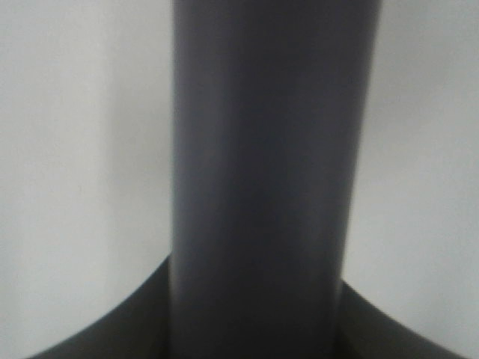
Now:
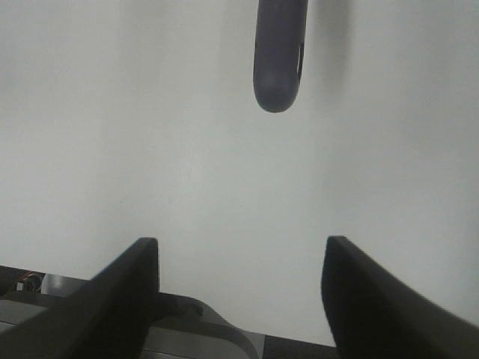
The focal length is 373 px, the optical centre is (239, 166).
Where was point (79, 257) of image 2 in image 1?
out of view
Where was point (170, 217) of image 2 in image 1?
out of view
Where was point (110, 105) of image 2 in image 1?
out of view
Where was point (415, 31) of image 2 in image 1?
[464, 123]
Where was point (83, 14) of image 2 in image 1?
out of view
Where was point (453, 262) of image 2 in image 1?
out of view
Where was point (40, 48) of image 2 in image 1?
out of view
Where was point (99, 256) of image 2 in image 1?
out of view
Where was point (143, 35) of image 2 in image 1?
out of view
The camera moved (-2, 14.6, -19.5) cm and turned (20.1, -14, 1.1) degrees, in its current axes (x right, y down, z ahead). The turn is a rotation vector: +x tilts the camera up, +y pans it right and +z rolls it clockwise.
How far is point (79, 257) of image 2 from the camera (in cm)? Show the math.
Same point in image 1: out of view, so can't triangulate
Estimated depth ≈ 39.0 cm
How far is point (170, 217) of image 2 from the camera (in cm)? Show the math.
Same point in image 1: out of view, so can't triangulate
Estimated depth ≈ 37.1 cm
